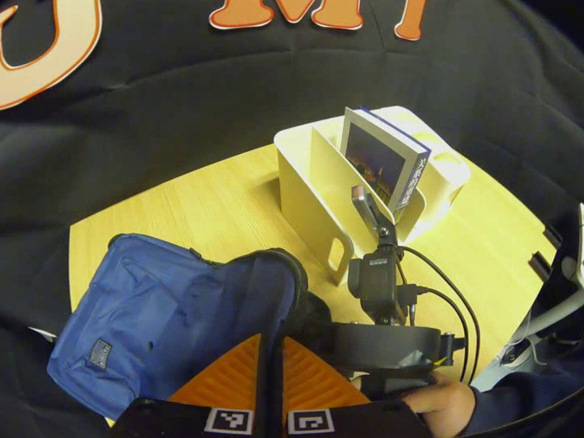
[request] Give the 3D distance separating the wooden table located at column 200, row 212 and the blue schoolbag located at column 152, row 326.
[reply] Approx. 30.9 cm.
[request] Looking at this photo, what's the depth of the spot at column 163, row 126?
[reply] Approx. 43.9 cm.
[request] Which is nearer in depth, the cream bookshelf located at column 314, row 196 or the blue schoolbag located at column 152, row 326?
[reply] The blue schoolbag.
